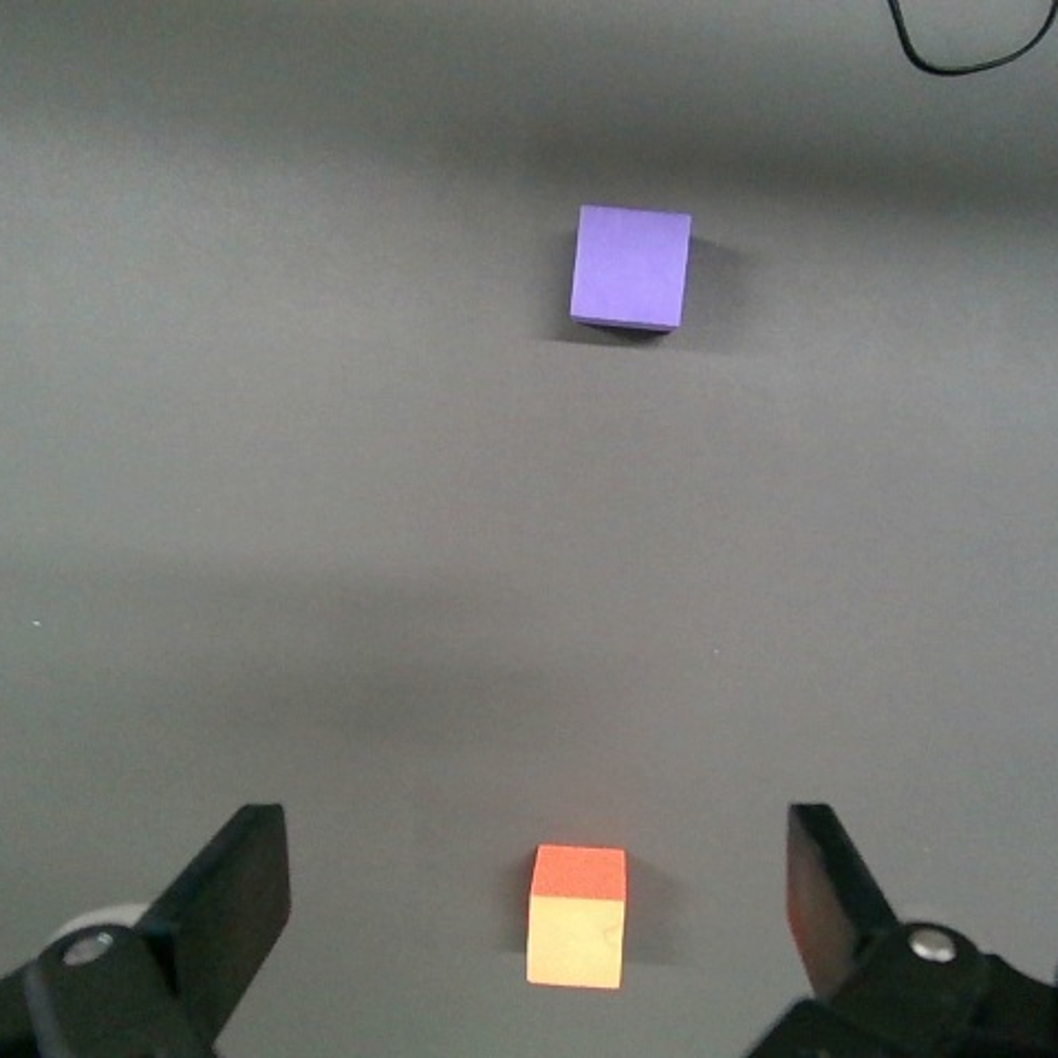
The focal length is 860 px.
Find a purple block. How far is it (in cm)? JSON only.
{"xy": [631, 252], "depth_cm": 46.6}
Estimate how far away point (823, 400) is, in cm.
53.3
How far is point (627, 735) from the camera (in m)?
0.58
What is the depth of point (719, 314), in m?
0.53
